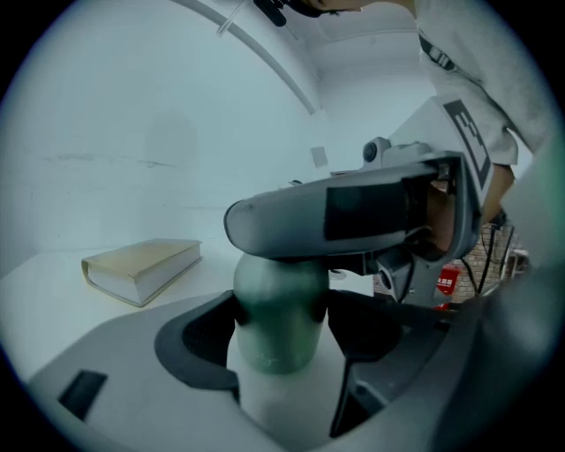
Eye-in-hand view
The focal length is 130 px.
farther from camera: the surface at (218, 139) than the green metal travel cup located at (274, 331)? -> Yep
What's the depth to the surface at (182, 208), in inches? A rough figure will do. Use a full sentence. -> Seen from the camera, the surface at (182, 208) lies at a depth of 17 in.
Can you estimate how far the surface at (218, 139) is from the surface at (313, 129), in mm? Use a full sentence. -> Going straight from the surface at (313, 129) to the surface at (218, 139) covers 1334 mm.
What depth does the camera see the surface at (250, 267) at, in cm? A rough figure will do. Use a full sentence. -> Looking through the camera, the surface at (250, 267) is about 7 cm away.
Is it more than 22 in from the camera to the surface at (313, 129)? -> Yep
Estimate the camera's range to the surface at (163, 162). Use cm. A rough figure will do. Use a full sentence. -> The surface at (163, 162) is at a depth of 36 cm.
